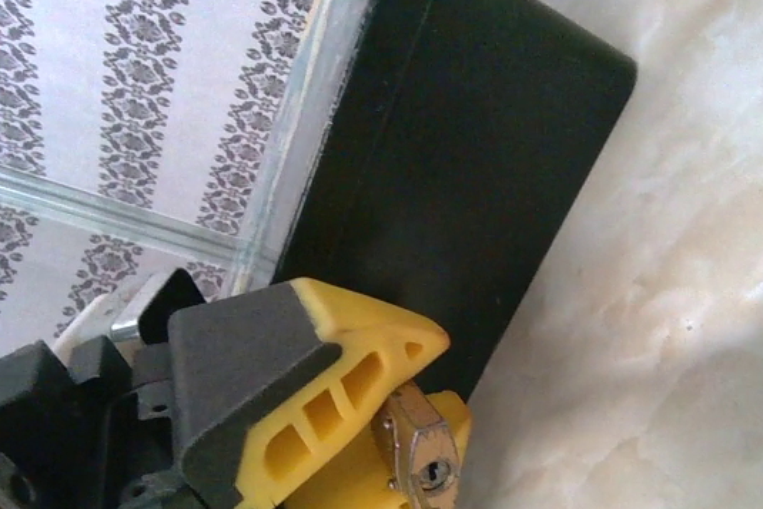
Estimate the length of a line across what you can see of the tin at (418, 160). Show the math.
Physical size: about 8.2 cm
Endpoints: (335, 116), (556, 233)
Size in pixels = sqrt((556 - 335)^2 + (233 - 116)^2) = 250 px
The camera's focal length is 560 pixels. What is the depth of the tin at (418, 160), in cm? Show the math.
Depth = focal length * physical size / size in pixels = 560 * 8.2 / 250 = 18.4 cm
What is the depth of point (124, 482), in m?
0.111
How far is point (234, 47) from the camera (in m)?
0.584
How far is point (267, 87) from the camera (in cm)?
62.7
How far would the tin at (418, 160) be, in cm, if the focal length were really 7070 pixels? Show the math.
Depth = focal length * physical size / size in pixels = 7070 * 8.2 / 250 = 231.9 cm
